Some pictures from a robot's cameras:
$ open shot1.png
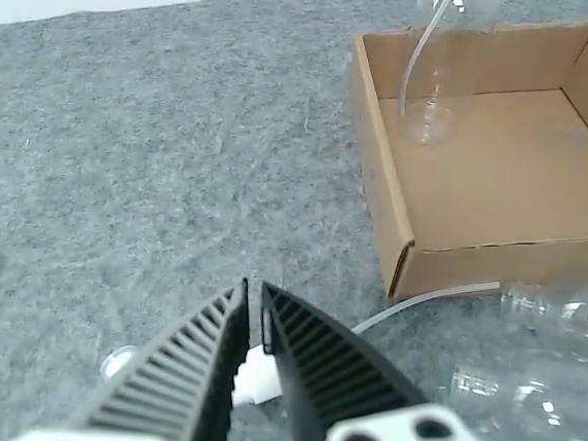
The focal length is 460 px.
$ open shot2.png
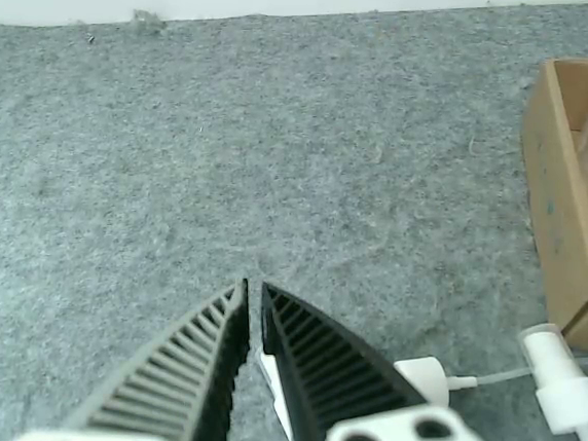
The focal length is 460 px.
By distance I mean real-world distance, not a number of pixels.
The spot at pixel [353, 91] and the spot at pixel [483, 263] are 16 cm apart.
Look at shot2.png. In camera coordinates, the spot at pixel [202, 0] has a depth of 44 cm.
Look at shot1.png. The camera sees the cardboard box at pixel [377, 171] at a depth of 25 cm.
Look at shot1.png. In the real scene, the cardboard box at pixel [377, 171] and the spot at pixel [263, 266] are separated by 8 cm, point to point.
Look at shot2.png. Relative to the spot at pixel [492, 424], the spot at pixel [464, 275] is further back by 4 cm.
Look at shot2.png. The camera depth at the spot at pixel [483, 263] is 24 cm.
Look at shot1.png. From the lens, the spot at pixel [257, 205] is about 28 cm away.
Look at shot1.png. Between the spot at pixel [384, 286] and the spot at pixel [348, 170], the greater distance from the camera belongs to the spot at pixel [348, 170].
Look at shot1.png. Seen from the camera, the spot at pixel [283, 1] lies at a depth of 46 cm.
